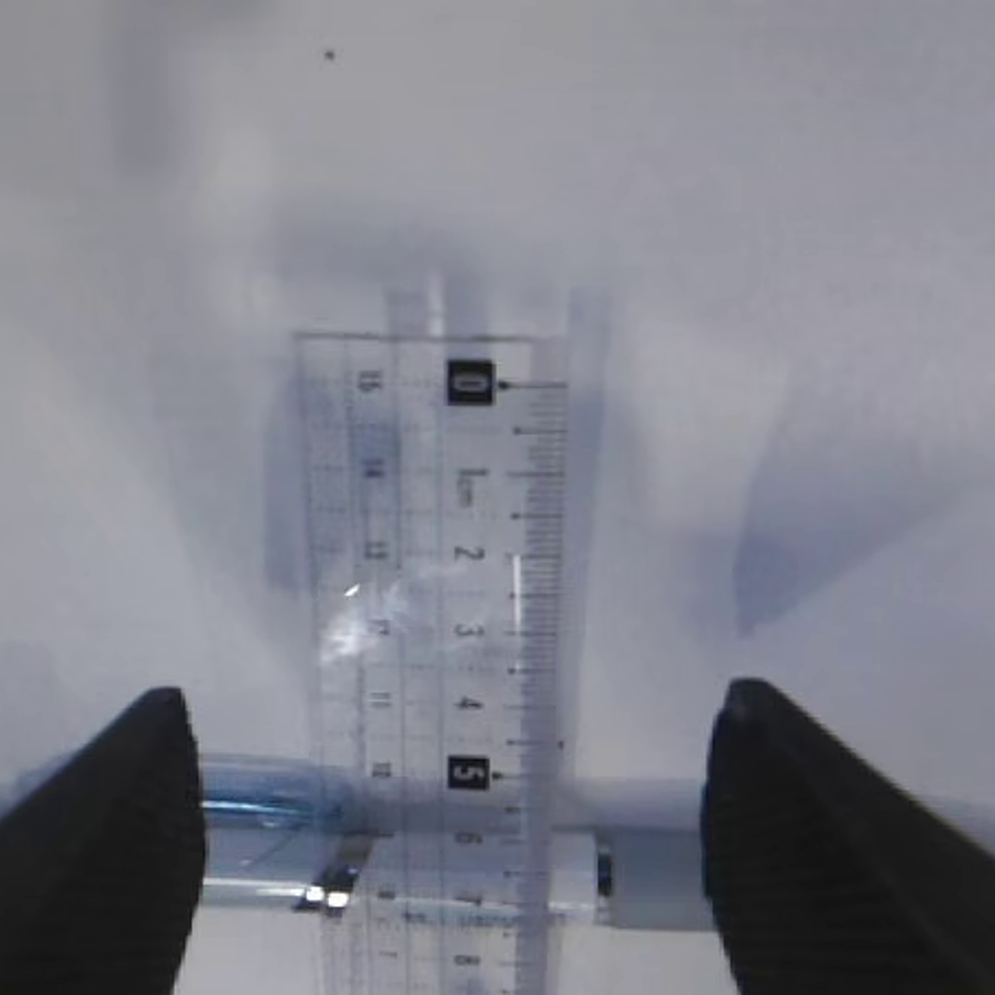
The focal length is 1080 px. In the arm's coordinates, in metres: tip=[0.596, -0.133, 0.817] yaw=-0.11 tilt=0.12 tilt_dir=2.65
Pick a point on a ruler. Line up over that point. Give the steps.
Ruler: at (433, 435)
Going straight down, the gripper lands at: (448, 686)
Error right in the picture ≈ -0.002 m
Error up in the picture ≈ 0.031 m
Picture right, in the arm's axes = (cos(yaw), sin(yaw)) = (cos(-0.11), sin(-0.11)) = (0.994, -0.110)
Picture up, in the arm's axes = (-sin(yaw), cos(yaw)) = (0.110, 0.994)
Move = error right * picture right + error up * picture up = -0.002 * (0.994, -0.110) + 0.031 * (0.110, 0.994) = (0.001, 0.031) m
New position = tip + move = (0.596, -0.133) + (0.001, 0.031) = (0.597, -0.102) m
Distance to move = sqrt(0.001^2 + 0.031^2) = 0.031 m
Lined up already (within 0.02 m)? 0.031 >= 0.02, so no
